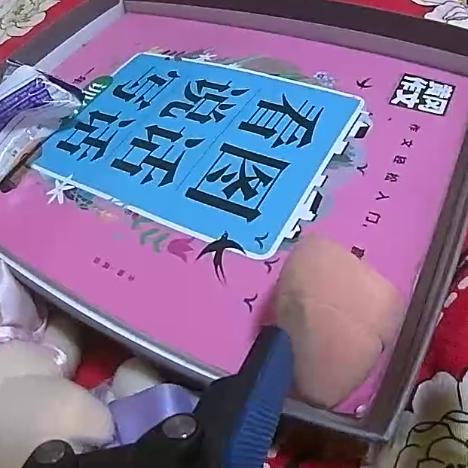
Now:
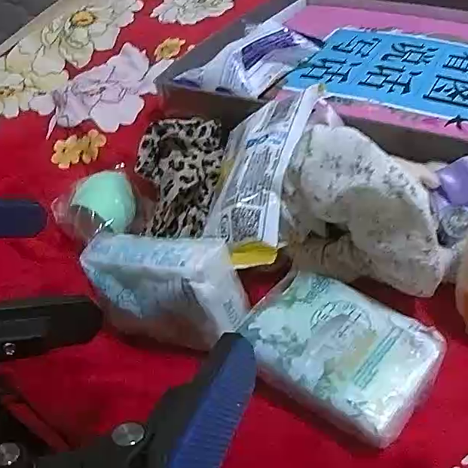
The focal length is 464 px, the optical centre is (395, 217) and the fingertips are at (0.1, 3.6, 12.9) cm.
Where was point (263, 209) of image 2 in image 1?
out of view
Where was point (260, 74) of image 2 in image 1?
[2, 152]
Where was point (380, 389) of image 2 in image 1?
out of view
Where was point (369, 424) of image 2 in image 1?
out of view
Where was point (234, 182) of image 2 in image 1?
out of view
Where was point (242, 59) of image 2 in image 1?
out of view
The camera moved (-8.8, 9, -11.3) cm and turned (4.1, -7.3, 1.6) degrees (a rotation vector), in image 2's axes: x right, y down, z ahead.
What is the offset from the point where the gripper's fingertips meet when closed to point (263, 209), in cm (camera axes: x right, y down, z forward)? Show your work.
Same point in image 1: out of view, so can't triangulate
Depth ≈ 19.9 cm
Right of the camera ≈ -5.9 cm
Down from the camera ≈ -0.3 cm
From the fingertips = (right, down, depth) - fingertips = (-5.9, -0.3, 19.9) - (0.1, 3.6, 12.9) = (-6.0, -3.9, 7.0) cm
Between the fingers? no
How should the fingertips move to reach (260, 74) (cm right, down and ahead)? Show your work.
Same point in image 1: (2, 152)
Lens distortion: too large to triangulate
Depth ≈ 32.3 cm
Right of the camera ≈ -10.1 cm
Down from the camera ≈ -10.6 cm
From the fingertips = (right, down, depth) - fingertips = (-10.1, -10.6, 32.3) - (0.1, 3.6, 12.9) = (-10.2, -14.2, 19.4) cm
Between the fingers? no
